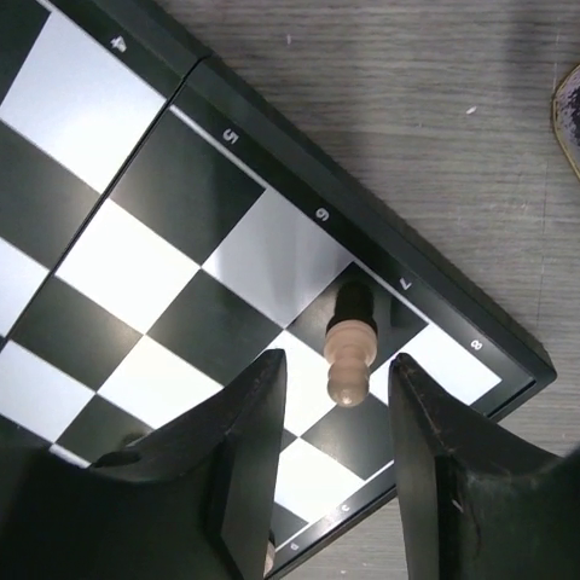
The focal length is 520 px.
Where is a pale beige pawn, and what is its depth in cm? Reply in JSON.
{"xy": [352, 341], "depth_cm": 15.1}
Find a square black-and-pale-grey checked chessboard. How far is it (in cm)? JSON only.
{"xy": [92, 247], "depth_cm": 15.0}
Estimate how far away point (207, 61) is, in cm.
13.0
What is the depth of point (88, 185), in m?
0.14
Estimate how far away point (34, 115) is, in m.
0.13
